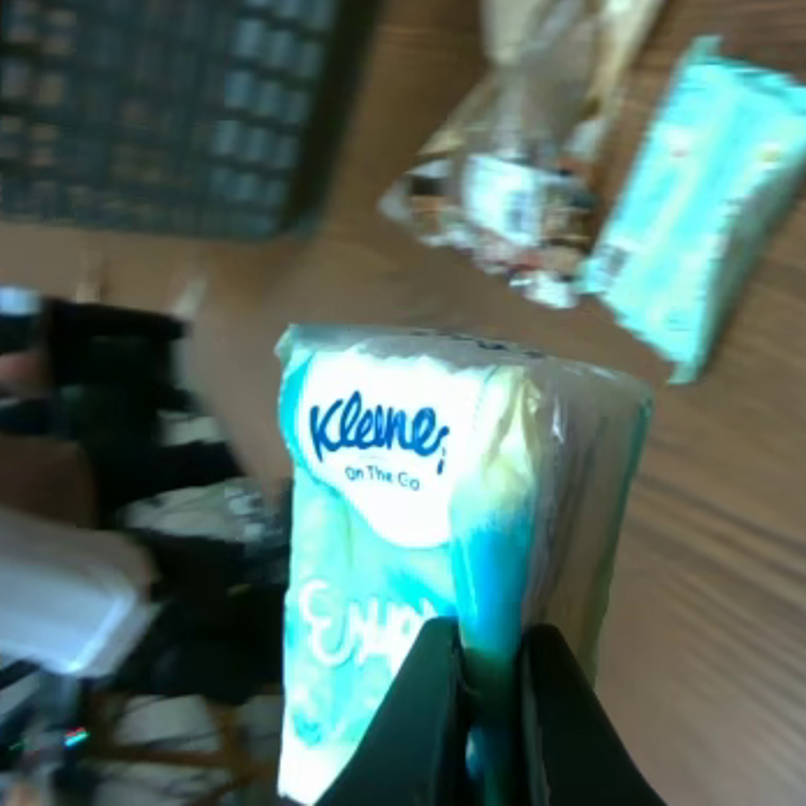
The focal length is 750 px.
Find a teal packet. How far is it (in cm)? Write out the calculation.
Position in the image: (744, 126)
Opposite edges: (625, 325), (776, 73)
Size in pixels = √((776 − 625)² + (325 − 73)²) = 294 px
True size ≈ 11.8 cm
Depth = focal length × true size / size in pixels = 750 × 11.8 / 294 = 30.1 cm
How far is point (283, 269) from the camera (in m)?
0.699
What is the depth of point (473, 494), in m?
0.088
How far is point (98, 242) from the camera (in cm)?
85.7
